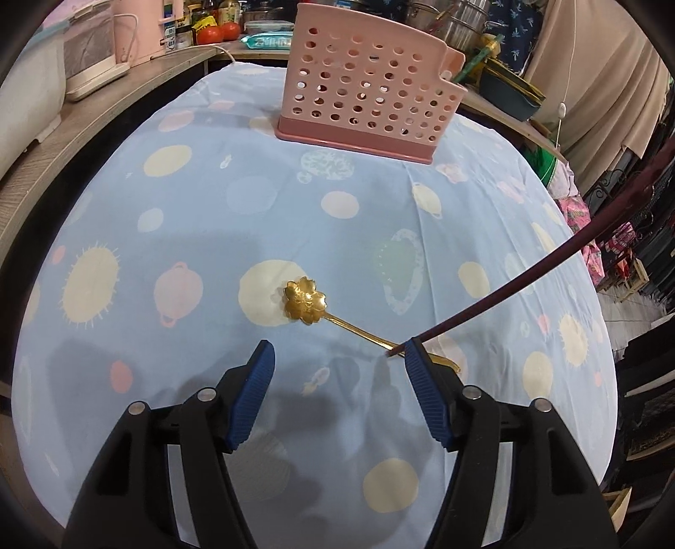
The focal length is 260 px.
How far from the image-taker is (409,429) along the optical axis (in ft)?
0.42

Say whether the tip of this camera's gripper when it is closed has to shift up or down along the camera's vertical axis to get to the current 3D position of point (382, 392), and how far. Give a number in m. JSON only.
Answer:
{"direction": "down", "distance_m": 0.033}

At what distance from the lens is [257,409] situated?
0.09m

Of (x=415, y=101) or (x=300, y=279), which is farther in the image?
(x=415, y=101)

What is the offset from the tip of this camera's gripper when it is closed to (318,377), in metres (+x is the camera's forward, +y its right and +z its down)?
(0.004, -0.010, 0.022)

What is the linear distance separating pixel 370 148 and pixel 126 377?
0.956ft

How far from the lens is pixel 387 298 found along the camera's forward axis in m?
0.17

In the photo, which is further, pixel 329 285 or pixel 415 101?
pixel 415 101

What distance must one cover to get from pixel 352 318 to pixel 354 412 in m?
0.06

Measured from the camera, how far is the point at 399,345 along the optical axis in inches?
6.02

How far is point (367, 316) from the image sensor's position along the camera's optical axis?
0.16 metres

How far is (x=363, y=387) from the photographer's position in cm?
13.6

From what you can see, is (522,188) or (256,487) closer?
(256,487)

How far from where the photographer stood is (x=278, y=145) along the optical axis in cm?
23.1

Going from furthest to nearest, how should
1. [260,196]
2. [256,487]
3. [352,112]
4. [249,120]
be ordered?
[249,120] → [352,112] → [260,196] → [256,487]

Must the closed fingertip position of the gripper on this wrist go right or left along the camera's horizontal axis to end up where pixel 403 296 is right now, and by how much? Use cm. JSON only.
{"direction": "right", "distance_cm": 4.5}

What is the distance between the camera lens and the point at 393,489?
0.11 m

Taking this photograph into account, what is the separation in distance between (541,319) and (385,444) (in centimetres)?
18.9

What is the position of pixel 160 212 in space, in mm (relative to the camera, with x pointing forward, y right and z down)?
(165, -139, -48)

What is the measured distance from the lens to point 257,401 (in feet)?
0.30

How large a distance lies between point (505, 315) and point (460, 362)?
0.225ft

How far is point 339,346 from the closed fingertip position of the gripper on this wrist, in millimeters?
18

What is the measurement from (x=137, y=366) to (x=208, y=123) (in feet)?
0.84

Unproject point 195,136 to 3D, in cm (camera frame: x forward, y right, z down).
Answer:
(21.6, -15.1, -14.5)

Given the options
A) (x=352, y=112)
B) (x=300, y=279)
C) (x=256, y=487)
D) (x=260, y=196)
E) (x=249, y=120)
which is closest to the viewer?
(x=256, y=487)

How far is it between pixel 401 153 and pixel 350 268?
6.66 inches

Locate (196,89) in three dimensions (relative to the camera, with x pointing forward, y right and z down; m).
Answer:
(0.285, -0.222, -0.289)
